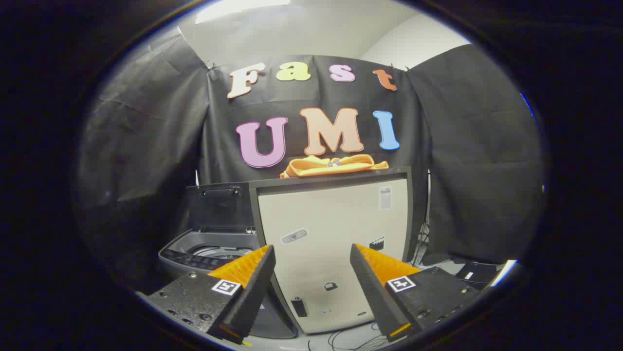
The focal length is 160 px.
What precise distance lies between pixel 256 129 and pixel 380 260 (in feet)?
2.894

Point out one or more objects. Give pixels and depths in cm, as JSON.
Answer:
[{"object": "orange garment", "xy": [333, 165], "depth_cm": 34.1}, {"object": "pale cabinet", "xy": [336, 234], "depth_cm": 33.1}, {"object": "washing machine", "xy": [209, 253], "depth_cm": 47.9}]

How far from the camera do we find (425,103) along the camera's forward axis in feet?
2.768

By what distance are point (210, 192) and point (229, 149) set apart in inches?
14.19

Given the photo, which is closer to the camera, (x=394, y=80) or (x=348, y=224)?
(x=348, y=224)

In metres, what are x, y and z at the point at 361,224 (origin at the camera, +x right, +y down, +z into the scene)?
(0.104, 0.110, 0.339)

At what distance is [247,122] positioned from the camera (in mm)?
781

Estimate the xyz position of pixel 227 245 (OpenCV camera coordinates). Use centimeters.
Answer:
(-35.7, 29.3, 52.4)

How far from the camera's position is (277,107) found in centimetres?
78.9

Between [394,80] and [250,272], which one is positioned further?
[394,80]

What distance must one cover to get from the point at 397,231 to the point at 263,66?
123.7cm

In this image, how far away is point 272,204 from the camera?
305 mm

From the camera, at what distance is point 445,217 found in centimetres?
86.4

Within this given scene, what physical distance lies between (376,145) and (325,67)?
714 mm

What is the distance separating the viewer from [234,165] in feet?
2.615

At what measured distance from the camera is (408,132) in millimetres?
875

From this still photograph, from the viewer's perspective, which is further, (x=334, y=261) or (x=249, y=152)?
(x=249, y=152)

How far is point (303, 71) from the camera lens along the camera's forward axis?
79.6 centimetres
